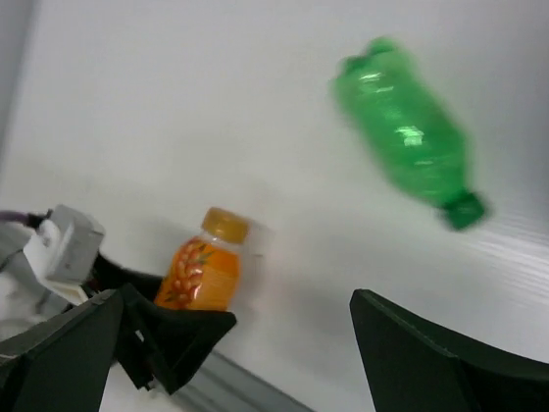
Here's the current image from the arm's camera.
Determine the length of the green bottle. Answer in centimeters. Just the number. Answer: 15.5
